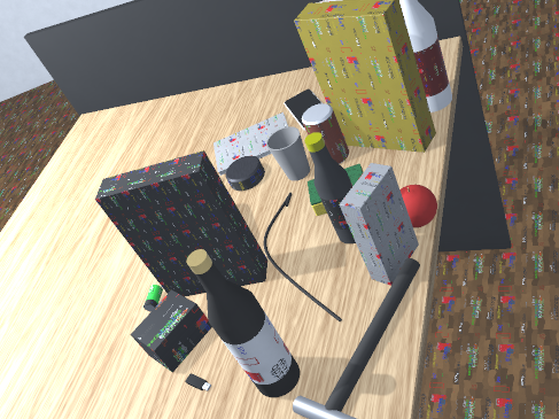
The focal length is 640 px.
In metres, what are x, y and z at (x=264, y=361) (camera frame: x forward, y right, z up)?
(0.950, -0.022, -0.225)

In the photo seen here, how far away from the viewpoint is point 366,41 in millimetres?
1158

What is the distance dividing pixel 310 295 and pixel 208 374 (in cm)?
22.4

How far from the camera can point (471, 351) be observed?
1810 mm

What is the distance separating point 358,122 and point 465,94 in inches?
17.86

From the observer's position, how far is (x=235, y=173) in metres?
1.42

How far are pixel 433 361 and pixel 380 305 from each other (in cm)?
87.7

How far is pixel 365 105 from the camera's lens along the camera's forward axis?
50.34 inches

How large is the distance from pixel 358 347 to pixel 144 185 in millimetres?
432

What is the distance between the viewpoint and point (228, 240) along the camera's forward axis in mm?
1128

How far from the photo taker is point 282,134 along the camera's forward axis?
53.87 inches

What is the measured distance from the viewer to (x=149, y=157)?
5.508ft

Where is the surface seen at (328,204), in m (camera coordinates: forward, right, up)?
(1.130, 0.085, 0.008)

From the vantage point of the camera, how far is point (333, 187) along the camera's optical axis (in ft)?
3.60

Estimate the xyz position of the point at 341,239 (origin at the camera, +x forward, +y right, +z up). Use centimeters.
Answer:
(119.5, 11.3, -5.5)

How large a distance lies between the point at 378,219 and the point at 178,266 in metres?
0.40

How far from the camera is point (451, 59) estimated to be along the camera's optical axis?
1483 mm
